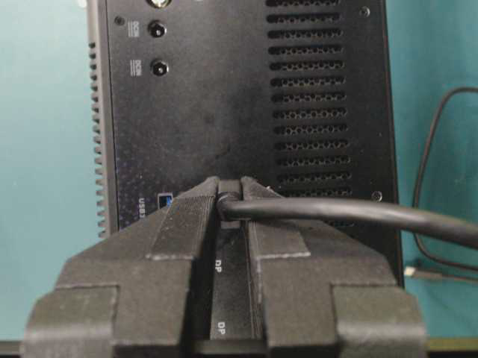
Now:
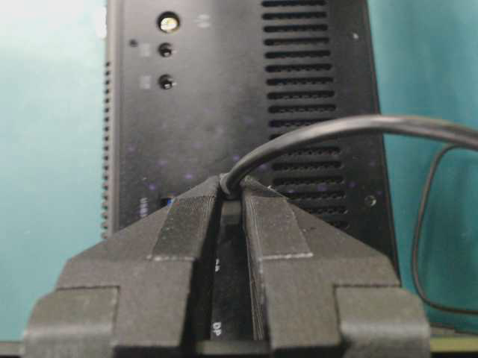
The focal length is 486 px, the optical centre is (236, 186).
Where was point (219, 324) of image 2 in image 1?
[223, 323]
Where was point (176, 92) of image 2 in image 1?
[170, 79]
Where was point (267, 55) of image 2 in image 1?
[269, 34]
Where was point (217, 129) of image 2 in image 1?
[217, 121]
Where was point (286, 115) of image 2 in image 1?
[291, 104]
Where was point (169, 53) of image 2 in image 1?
[160, 32]
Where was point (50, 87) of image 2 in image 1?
[25, 27]
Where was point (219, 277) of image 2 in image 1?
[222, 278]
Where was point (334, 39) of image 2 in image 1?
[345, 14]
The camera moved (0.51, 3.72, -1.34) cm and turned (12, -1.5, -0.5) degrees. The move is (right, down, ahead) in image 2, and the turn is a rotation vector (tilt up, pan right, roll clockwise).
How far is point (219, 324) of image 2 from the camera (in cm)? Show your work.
Match in image 1: (223, 323)
Lens distortion: small
With the camera's turn undone = (223, 323) rotated by (-12, 1.5, 0.5) degrees = (233, 441)
Parallax in y = 441 − 324 = 117 px
Pixels from centre = 441 − 186 = 255 px
Depth = (focal length × move down − pixels from centre × move ahead) ÷ parallax = (486 × 3.72 − 255 × (-1.34)) ÷ 117 = (1807.92 − (-341.7)) ÷ 117 = 2149.62 ÷ 117 = 18.4 cm
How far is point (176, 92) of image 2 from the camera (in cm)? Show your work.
Match in image 1: (170, 79)
Lens distortion: small
With the camera's turn undone = (170, 79) rotated by (-12, 1.5, 0.5) degrees = (185, 182)
Parallax in y = 182 − 92 = 90 px
Pixels from centre = 182 − 186 = -4 px
Depth = (focal length × move down − pixels from centre × move ahead) ÷ parallax = (486 × 3.72 − (-4) × (-1.34)) ÷ 90 = (1807.92 − 5.36) ÷ 90 = 1802.56 ÷ 90 = 20.0 cm
